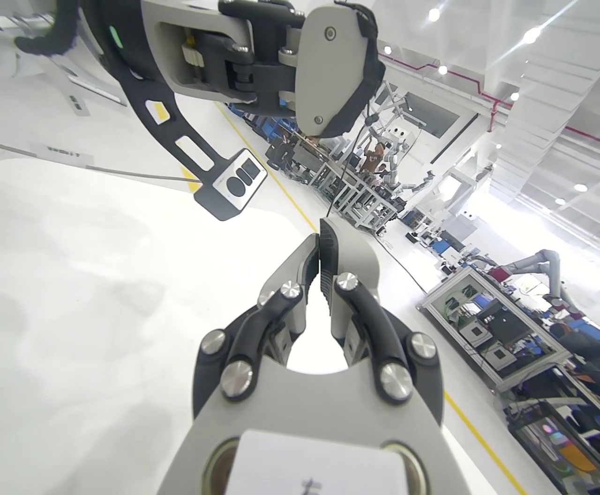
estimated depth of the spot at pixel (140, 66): 13.5 cm.
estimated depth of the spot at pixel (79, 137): 138.7 cm.
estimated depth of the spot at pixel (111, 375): 20.8 cm.
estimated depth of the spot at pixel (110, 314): 24.3 cm.
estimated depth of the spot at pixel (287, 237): 68.5 cm.
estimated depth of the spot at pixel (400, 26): 534.0 cm.
